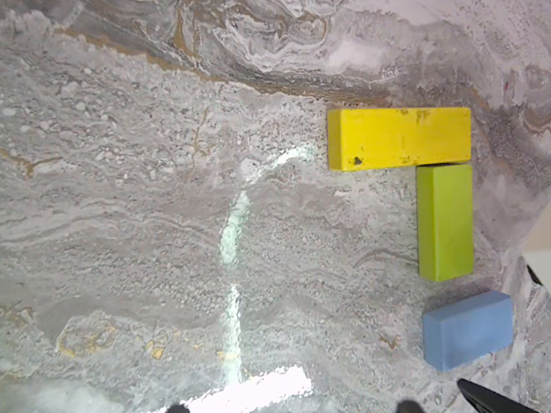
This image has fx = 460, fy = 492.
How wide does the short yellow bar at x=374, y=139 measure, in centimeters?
About 2.8 centimeters

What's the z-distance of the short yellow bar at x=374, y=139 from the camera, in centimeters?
About 23.2 centimeters

